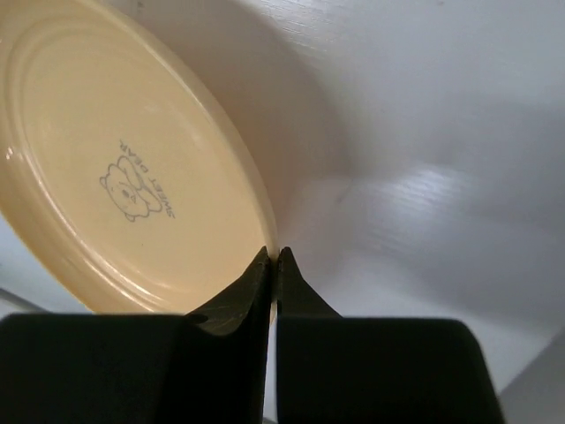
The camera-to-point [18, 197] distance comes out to 210 millimetres.
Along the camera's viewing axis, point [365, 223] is 174 millimetres out.
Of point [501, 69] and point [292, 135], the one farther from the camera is point [292, 135].
